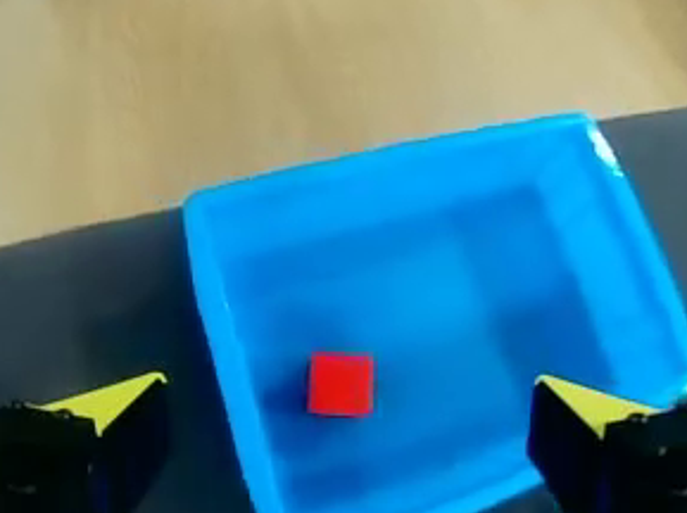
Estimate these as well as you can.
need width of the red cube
1.1 inches.
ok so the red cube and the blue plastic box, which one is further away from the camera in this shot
The blue plastic box.
